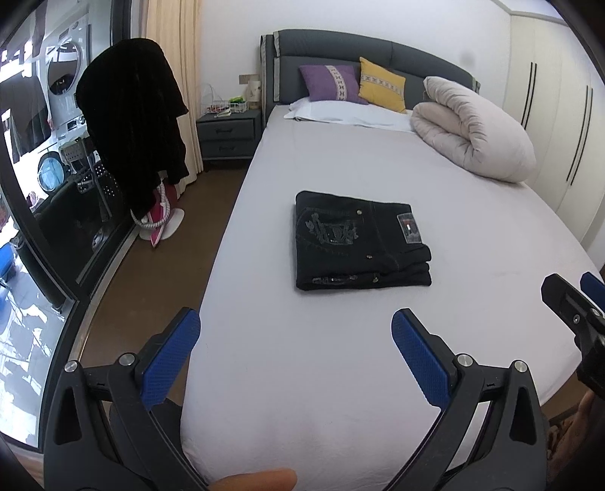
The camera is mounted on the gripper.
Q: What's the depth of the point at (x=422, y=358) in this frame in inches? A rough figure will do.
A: Approx. 3 inches.
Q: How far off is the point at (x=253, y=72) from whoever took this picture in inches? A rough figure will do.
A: Approx. 56 inches.
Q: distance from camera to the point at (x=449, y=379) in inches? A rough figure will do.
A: Approx. 2 inches.
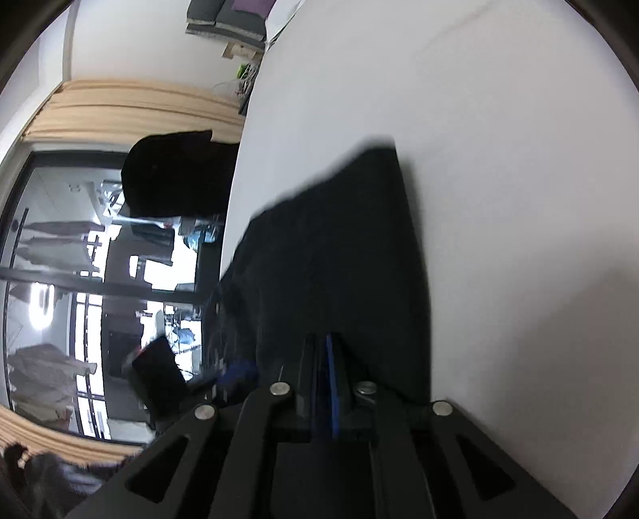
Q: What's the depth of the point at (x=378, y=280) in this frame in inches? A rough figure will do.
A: Approx. 4 inches.
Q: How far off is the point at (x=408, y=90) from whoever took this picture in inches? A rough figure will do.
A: Approx. 5 inches.
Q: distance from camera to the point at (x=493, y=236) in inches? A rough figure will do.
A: Approx. 3 inches.
